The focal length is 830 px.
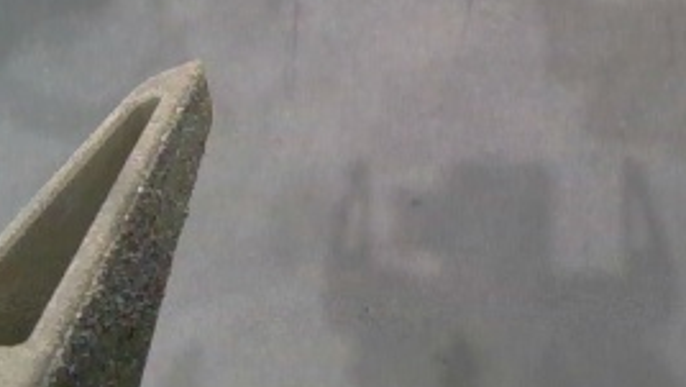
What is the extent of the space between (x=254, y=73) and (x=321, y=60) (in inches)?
1.06

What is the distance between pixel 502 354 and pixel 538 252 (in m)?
0.041

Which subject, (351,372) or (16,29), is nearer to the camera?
(351,372)

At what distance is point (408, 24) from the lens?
31.7 centimetres

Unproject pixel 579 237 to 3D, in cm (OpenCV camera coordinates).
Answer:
(9.0, 1.6, 30.7)

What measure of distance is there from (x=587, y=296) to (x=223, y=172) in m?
0.148

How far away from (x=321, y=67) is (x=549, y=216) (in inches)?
4.12

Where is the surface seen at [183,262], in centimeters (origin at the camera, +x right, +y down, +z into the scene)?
(-6.1, 2.6, 33.9)

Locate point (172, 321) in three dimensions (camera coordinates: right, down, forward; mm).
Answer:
(-65, 49, 341)

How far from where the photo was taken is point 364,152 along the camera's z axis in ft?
1.058

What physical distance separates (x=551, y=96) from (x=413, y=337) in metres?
0.106

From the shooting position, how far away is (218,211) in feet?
1.100

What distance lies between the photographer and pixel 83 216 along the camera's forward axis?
10.0 centimetres

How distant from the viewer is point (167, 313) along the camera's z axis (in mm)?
341

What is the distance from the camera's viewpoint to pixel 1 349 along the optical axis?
0.268ft

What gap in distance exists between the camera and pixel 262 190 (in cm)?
33.1

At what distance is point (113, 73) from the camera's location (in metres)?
0.341

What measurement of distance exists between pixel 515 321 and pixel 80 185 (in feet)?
0.781

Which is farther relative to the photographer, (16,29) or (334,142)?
(16,29)

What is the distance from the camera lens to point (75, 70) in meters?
0.344
